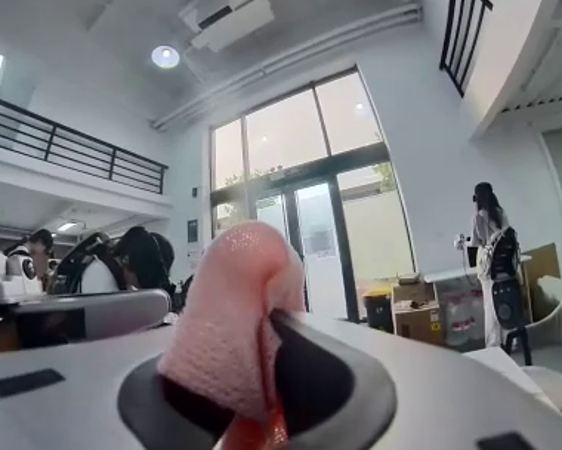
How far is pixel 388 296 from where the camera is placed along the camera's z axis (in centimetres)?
279.1

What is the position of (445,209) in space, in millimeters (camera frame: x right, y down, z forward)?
(2248, -166, 2699)

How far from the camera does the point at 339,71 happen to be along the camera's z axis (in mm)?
3744

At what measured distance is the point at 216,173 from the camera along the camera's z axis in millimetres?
4744

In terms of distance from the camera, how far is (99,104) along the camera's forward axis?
347.7 cm

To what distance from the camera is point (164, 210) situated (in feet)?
15.37

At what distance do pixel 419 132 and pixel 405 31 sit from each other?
219.9 centimetres

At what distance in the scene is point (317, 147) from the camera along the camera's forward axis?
3892mm

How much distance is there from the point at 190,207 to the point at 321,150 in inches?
115.44

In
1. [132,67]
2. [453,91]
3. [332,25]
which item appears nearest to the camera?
[453,91]

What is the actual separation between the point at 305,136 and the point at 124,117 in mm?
4067

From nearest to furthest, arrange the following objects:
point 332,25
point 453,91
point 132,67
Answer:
point 453,91, point 332,25, point 132,67

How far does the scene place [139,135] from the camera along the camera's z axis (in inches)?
171.38

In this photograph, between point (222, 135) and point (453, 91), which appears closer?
point (453, 91)

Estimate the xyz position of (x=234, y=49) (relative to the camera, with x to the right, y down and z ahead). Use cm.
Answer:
(-101.2, -395.3, 409.2)

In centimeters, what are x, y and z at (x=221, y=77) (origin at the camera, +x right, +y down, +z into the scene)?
(-136.3, -340.2, 440.5)

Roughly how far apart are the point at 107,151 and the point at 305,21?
5010 millimetres

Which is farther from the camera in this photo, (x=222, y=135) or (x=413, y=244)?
(x=222, y=135)

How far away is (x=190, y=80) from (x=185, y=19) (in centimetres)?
209.5

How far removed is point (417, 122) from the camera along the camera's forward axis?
2.94m

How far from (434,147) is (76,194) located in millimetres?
5695

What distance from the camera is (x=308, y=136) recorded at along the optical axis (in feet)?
13.06

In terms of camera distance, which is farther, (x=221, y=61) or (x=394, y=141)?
(x=221, y=61)
